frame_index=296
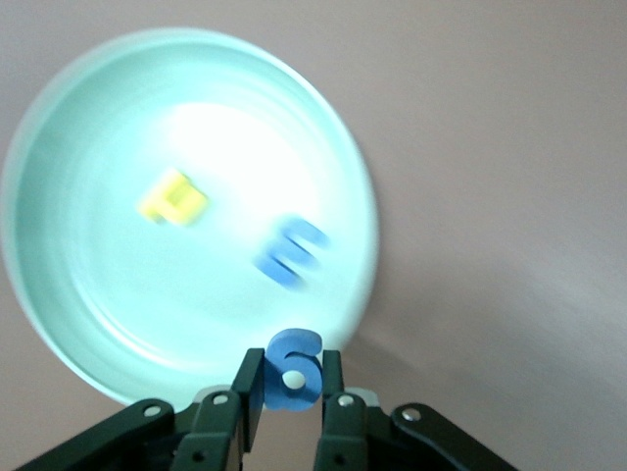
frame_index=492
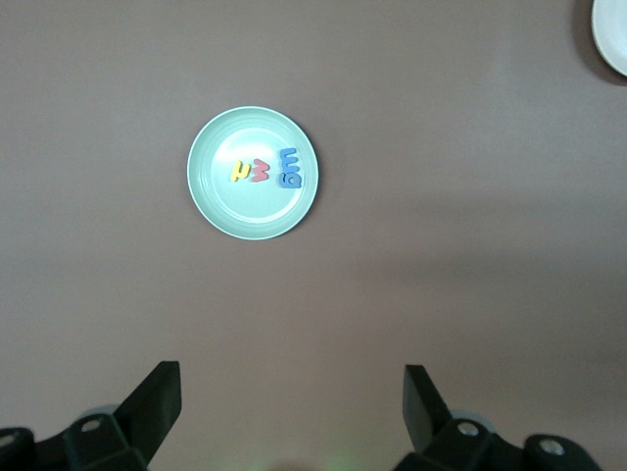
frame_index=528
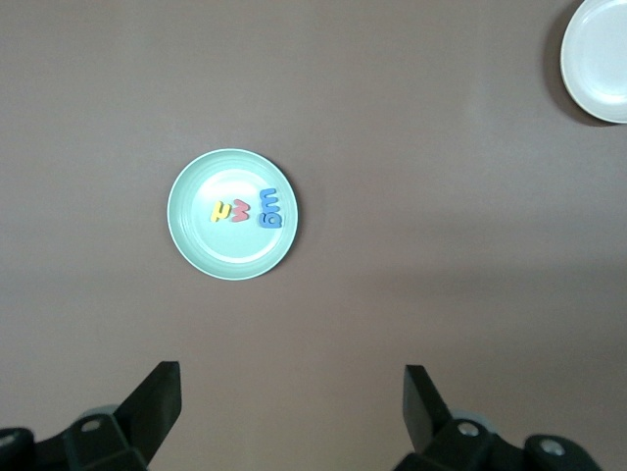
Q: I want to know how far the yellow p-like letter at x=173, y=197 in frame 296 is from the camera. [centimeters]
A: About 21.4cm.
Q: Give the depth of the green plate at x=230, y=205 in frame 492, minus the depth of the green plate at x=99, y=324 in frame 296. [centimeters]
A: 38.4cm.
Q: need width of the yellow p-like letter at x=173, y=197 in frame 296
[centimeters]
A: About 3.0cm.
